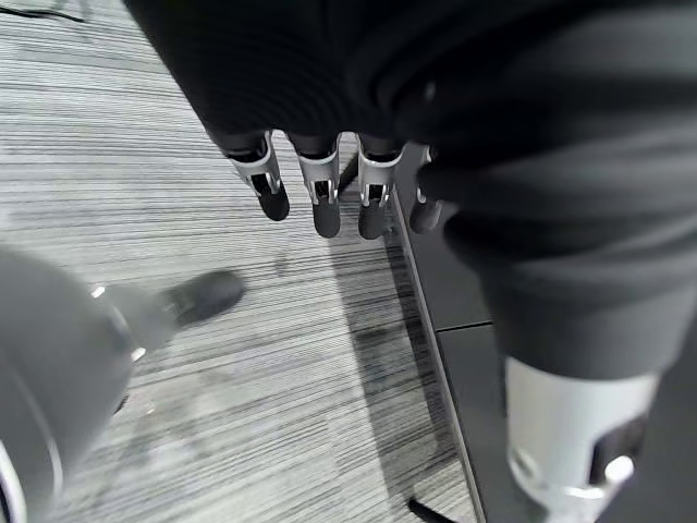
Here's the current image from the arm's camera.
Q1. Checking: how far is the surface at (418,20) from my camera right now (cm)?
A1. 4.1

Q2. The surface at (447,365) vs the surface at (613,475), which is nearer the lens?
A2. surface at (613,475)

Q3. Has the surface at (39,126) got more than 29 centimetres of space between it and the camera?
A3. yes

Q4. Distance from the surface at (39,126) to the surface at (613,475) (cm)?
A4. 73.7

